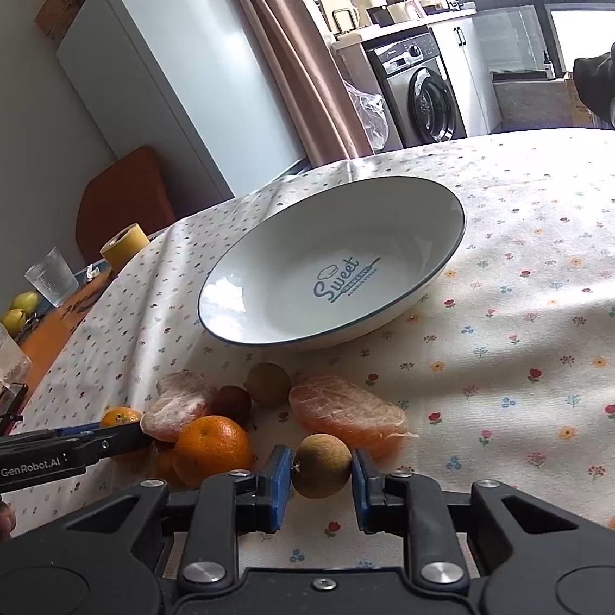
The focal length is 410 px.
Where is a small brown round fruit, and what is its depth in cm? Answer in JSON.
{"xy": [321, 466], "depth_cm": 13.0}
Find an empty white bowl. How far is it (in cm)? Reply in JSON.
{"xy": [333, 267], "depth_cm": 32.3}
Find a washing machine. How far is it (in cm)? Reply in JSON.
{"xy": [426, 98], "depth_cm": 155.2}
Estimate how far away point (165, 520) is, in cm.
8.4
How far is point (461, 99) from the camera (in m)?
1.787
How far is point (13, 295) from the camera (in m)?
1.058
